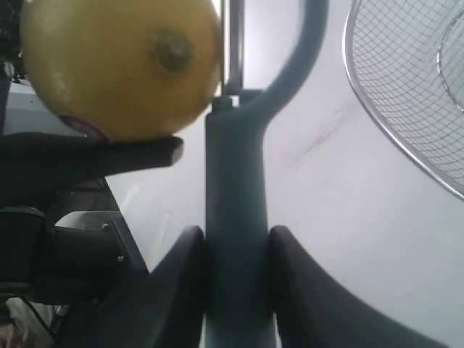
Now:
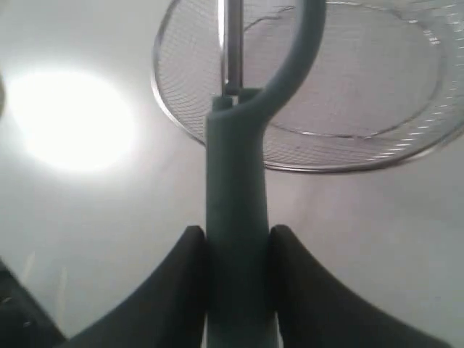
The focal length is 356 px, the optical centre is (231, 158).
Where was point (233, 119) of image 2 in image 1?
moved
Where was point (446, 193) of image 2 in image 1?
out of view
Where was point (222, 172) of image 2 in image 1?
moved
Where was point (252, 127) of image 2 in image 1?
moved
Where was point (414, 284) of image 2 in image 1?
out of view
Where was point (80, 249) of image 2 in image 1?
[186, 201]
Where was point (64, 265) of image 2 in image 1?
[165, 211]
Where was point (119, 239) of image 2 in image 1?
hidden
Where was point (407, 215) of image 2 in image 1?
out of view
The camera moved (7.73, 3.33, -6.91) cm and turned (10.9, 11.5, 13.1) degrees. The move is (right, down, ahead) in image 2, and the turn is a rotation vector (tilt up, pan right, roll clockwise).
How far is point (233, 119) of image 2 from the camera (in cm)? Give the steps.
Same point in image 1: it moved, so can't triangulate
Depth by eye ≈ 10.6 cm
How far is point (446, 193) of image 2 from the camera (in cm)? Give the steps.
Same point in image 1: out of view, so can't triangulate
Depth by eye ≈ 24.0 cm
